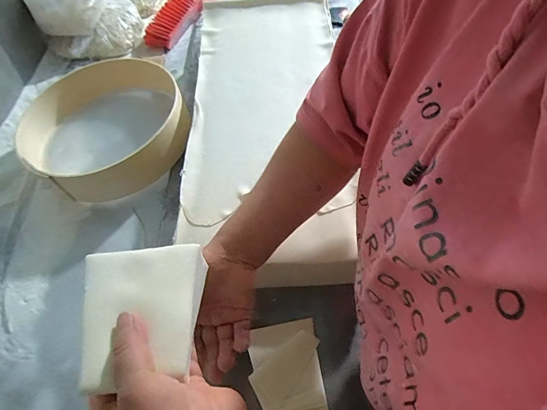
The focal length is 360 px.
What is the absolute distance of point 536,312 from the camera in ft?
0.512

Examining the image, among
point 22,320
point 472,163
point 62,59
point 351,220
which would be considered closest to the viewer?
point 472,163

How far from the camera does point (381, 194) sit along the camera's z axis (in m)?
0.268

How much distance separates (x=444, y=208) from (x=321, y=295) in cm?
33.4

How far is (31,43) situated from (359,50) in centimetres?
85.3

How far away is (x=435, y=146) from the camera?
0.678 ft

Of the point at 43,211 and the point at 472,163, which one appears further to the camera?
the point at 43,211

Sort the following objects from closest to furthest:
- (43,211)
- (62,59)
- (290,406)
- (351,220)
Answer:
(290,406), (351,220), (43,211), (62,59)

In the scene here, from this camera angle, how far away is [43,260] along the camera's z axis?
1.859 feet

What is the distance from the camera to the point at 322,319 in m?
0.482

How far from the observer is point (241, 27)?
697 millimetres

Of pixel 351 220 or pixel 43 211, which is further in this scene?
pixel 43 211

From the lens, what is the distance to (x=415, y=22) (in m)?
0.221

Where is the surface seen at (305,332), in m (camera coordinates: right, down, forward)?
(0.040, 0.159, 0.444)

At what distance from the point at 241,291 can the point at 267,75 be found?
1.378ft

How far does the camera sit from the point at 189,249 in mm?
299

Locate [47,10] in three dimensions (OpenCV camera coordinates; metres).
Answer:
(-0.479, -0.412, 0.752)

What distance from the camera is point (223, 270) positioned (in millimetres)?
377

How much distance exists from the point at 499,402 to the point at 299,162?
0.260 metres

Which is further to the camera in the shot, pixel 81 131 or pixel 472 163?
pixel 81 131

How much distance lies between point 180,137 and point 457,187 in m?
0.510

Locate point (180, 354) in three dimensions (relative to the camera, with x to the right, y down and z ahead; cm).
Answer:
(-6.3, 10.2, 24.2)

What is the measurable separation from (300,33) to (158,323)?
0.615 metres
